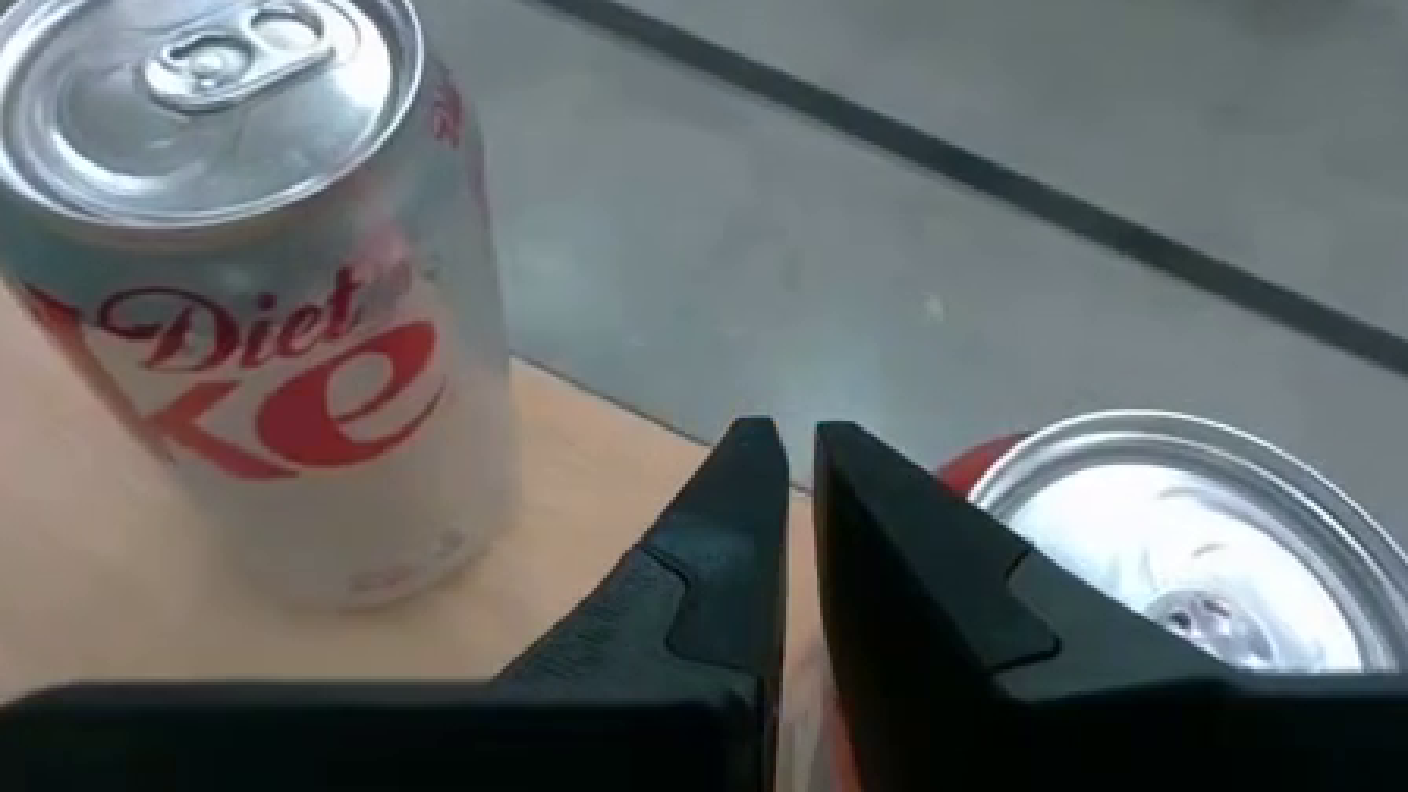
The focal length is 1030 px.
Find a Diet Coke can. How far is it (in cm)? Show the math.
Pixel: (221, 130)
Edges: (76, 369), (479, 147)
Apparent size = sqrt((479 - 76)^2 + (369 - 147)^2) = 460 px
True size: about 5.9 cm
Distance = focal length * true size / apparent size = 1030 * 5.9 / 460 = 13.2 cm
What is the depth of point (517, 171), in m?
1.554
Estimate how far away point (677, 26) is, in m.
1.767
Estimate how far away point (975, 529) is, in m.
0.079
